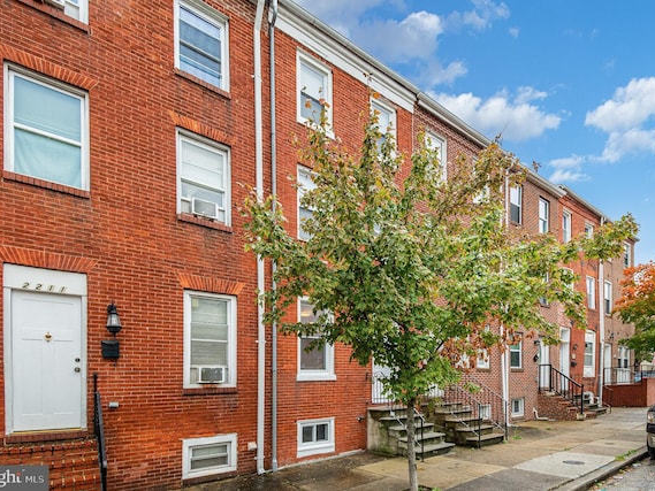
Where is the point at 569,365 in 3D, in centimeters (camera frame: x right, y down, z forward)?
(971, 481, 1975)

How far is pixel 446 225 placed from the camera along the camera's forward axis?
8.33 metres

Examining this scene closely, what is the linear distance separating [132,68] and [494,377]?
13.0 metres

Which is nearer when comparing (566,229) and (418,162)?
(418,162)

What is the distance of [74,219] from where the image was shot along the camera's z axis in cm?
709

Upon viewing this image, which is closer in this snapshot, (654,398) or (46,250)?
(46,250)

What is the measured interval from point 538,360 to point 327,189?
14.3 metres

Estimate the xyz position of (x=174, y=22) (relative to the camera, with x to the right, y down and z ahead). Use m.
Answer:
(-2.66, -3.88, 8.69)

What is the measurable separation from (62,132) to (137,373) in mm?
3678

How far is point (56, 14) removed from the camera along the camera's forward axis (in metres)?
7.16

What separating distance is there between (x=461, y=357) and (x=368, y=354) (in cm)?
156

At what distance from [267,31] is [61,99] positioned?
4.42 metres

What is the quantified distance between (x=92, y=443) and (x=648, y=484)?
28.4ft

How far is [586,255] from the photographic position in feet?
24.3

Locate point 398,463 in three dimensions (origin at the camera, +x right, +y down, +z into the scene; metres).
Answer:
(1.38, 4.22, 9.56)

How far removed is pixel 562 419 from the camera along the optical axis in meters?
16.4

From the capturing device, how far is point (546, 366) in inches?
714

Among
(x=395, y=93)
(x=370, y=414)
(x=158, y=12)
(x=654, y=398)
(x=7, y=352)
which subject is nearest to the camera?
(x=7, y=352)

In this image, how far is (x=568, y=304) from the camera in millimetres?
6957

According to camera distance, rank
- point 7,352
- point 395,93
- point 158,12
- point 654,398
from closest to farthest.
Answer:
point 7,352
point 158,12
point 395,93
point 654,398

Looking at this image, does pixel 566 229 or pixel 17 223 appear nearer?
pixel 17 223

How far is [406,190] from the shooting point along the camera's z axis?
24.7 ft

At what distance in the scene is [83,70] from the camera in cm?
741
